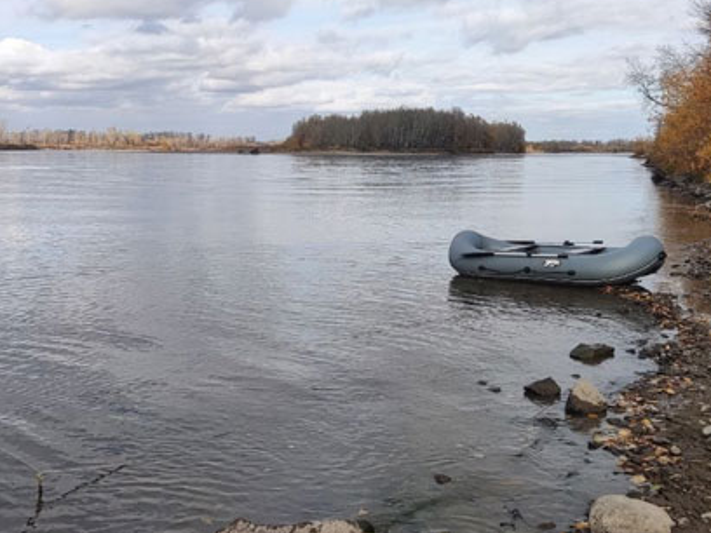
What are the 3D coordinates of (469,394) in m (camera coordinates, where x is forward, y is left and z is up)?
(8.60, -1.21, -1.36)

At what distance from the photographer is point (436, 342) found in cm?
1093

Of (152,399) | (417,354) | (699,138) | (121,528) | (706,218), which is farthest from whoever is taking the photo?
(699,138)

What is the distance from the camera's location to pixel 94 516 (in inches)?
232

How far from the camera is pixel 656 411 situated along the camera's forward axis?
295 inches

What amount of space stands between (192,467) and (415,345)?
4584mm

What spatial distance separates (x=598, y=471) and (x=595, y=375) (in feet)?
9.81

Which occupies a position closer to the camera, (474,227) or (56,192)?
(474,227)

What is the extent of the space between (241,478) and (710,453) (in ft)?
12.1

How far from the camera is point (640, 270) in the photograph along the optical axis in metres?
13.9

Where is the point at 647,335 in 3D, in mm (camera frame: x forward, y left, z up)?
(11047, -3997, -940)

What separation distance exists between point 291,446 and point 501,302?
720 centimetres

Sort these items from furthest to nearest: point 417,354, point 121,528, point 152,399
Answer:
point 417,354, point 152,399, point 121,528

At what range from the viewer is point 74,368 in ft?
31.5

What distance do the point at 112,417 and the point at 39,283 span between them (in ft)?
25.9

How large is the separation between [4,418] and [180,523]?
120 inches

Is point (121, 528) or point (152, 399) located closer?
point (121, 528)

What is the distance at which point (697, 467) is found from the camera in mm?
6081

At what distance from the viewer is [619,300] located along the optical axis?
13483mm

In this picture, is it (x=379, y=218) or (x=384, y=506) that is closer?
(x=384, y=506)

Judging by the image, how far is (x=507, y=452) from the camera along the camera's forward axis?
272 inches

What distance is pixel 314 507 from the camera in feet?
19.6

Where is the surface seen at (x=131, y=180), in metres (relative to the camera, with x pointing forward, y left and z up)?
(52.69, 14.60, 5.64)
